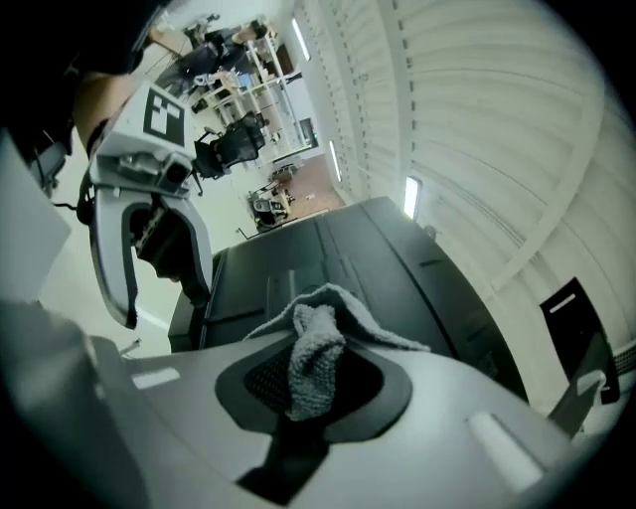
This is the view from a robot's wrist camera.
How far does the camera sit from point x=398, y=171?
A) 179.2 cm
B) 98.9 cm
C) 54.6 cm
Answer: A
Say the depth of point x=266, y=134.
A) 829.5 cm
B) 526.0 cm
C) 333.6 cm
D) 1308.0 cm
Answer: C
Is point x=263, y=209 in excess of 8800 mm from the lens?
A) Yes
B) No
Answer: B
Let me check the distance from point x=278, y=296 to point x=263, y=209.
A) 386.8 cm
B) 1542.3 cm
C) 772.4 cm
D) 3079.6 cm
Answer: A
